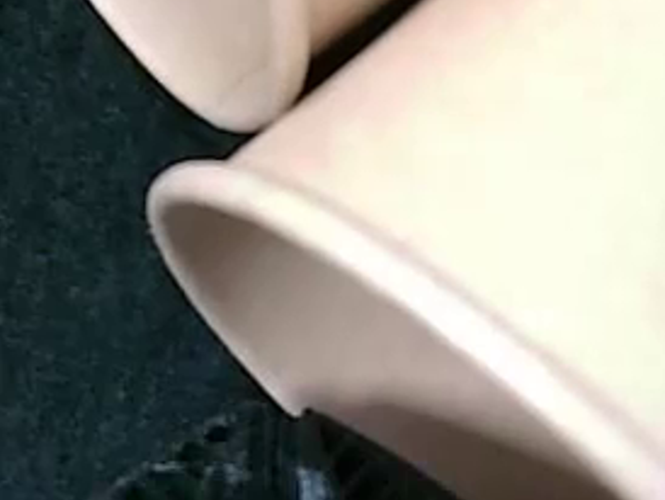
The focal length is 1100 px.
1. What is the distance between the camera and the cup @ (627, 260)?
approx. 82mm
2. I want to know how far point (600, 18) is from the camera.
approx. 93mm
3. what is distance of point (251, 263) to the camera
approx. 123mm
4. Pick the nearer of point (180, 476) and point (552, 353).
point (552, 353)
